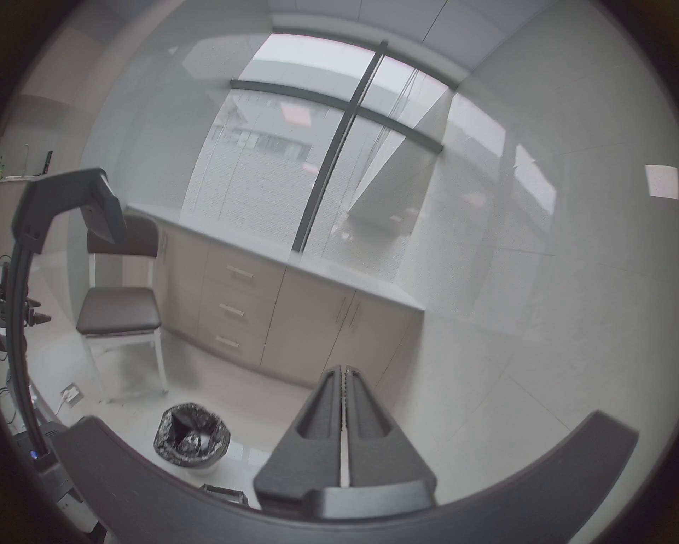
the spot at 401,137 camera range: 1.28 metres
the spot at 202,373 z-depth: 0.86 metres
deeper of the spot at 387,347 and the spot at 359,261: The spot at 359,261
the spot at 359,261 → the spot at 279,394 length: 1.10 metres
